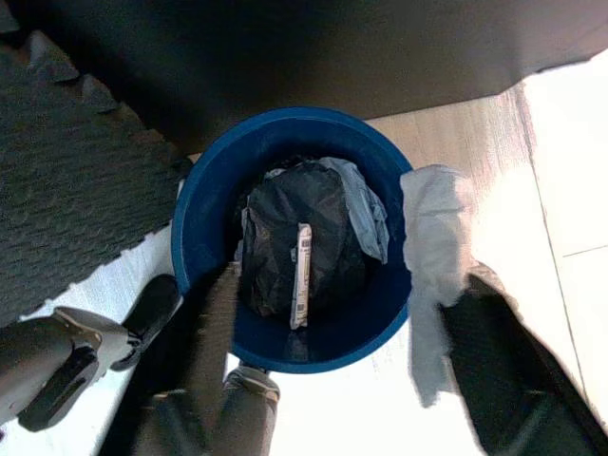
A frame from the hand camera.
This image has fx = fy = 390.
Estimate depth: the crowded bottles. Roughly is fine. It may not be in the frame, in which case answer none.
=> none
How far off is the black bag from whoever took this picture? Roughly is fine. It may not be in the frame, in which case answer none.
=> The depth is 544mm.
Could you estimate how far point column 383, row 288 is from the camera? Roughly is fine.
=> Depth: 540mm.
